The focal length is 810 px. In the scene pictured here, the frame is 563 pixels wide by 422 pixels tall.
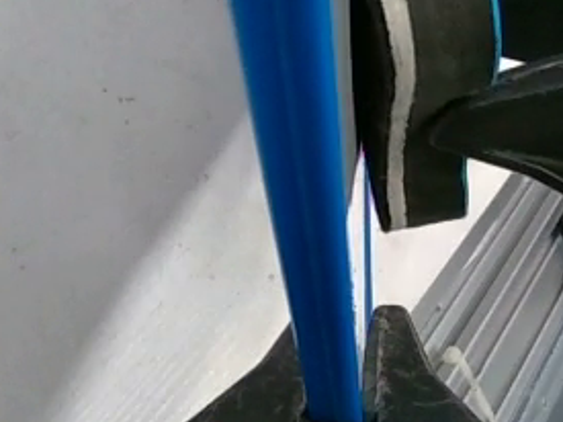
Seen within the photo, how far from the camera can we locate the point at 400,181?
15.7 cm

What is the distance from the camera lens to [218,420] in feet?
0.302

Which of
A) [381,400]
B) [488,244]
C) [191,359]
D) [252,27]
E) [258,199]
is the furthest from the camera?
[488,244]

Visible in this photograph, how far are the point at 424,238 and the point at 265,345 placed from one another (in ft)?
0.367

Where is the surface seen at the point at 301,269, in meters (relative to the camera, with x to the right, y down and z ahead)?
(0.002, 0.005, 0.075)

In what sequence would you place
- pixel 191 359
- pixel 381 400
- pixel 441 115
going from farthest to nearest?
1. pixel 191 359
2. pixel 441 115
3. pixel 381 400

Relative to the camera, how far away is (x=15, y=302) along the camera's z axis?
0.796ft

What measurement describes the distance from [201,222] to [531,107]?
0.542ft

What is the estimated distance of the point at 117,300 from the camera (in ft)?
0.872

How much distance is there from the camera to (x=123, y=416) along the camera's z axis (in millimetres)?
265

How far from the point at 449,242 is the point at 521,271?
2.95 inches

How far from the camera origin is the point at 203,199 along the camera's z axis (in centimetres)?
29.1

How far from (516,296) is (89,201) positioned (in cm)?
27.2

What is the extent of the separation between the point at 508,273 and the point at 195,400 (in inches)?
8.70

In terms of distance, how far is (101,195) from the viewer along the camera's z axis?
26.3 centimetres

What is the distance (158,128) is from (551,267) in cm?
29.0

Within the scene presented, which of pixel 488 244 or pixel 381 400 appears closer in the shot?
pixel 381 400

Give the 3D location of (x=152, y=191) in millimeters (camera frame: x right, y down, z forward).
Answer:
(-42, -6, 277)

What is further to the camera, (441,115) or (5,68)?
(5,68)

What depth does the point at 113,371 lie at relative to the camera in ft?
0.865

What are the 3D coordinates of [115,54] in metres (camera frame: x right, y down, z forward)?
(-0.053, -0.050, 0.269)

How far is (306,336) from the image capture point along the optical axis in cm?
8.1

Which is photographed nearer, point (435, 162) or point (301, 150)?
point (301, 150)
